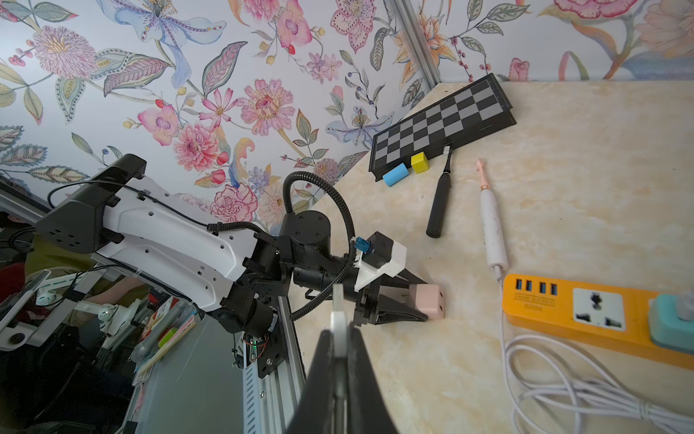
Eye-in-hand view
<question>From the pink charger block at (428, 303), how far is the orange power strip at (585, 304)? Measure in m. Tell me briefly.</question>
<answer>Roughly 0.161 meters.</answer>
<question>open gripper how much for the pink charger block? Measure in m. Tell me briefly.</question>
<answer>Roughly 0.047 meters.</answer>
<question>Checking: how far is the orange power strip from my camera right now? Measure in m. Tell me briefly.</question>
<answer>Roughly 0.244 meters.</answer>
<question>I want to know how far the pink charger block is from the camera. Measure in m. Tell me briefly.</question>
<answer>Approximately 0.342 meters.</answer>
